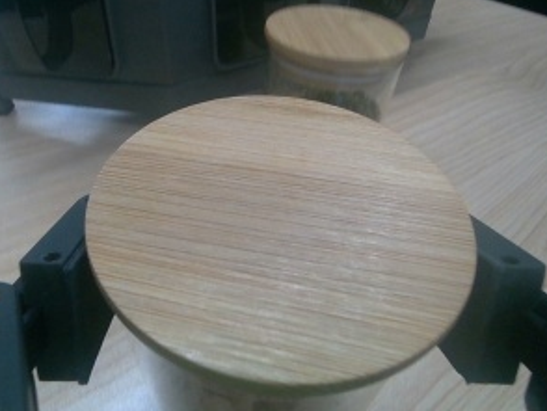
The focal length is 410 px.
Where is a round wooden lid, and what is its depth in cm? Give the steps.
Position in the image: (330, 38)
Opposite edges: (268, 39), (410, 39)
Span in the image = 410 - 268 = 142 px
True span: about 6.6 cm
Distance = focal length * true span / span in the image = 410 * 6.6 / 142 = 19.1 cm
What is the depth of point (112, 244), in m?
0.062
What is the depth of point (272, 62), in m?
0.191
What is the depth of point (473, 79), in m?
0.344
